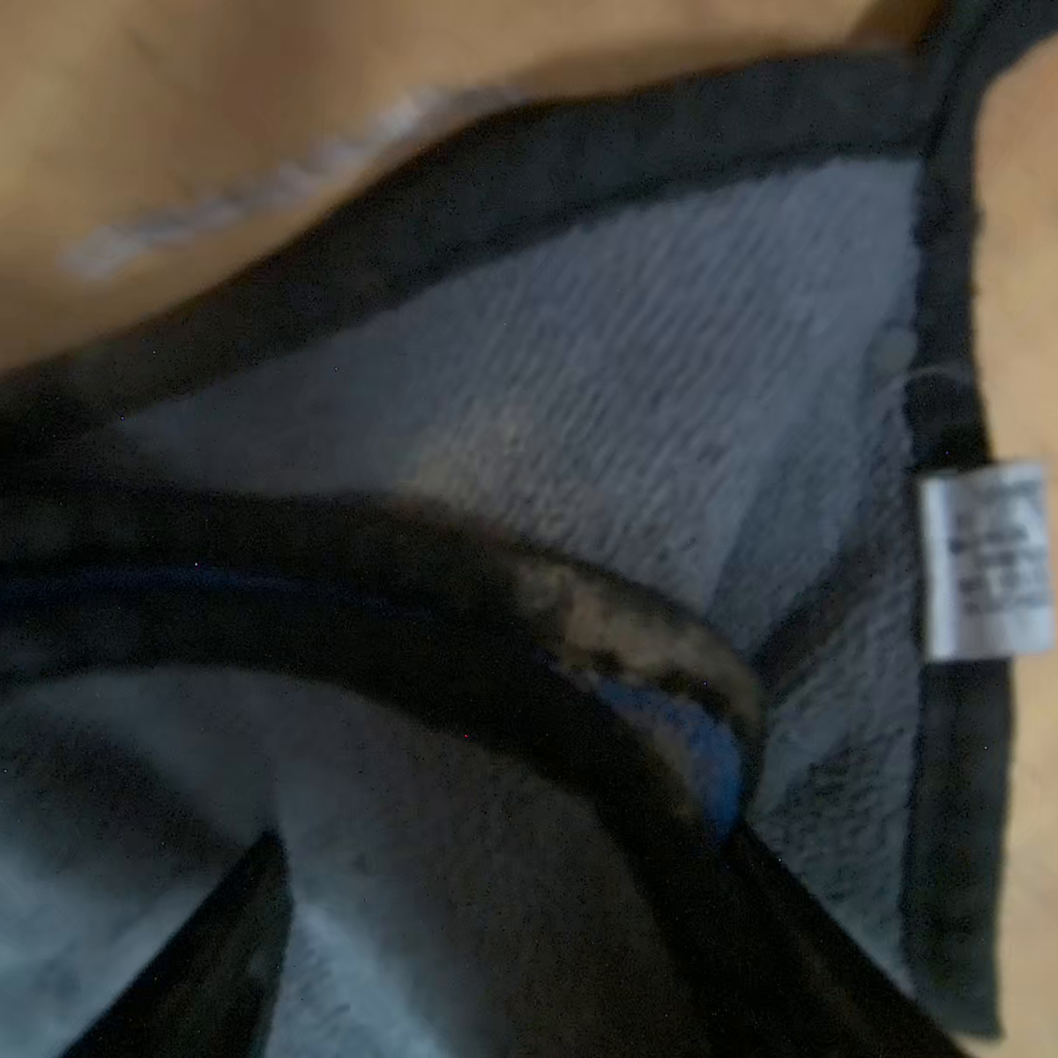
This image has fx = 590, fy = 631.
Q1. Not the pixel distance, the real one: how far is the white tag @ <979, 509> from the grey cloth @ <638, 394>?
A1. 5 cm

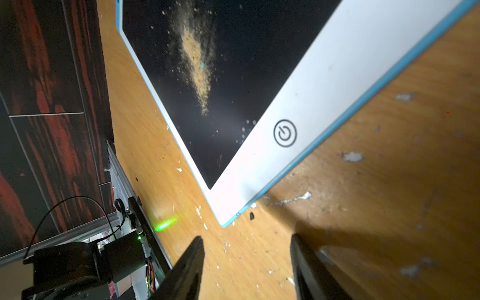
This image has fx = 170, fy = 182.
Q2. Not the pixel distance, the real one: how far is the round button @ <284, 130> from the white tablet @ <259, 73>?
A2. 3 cm

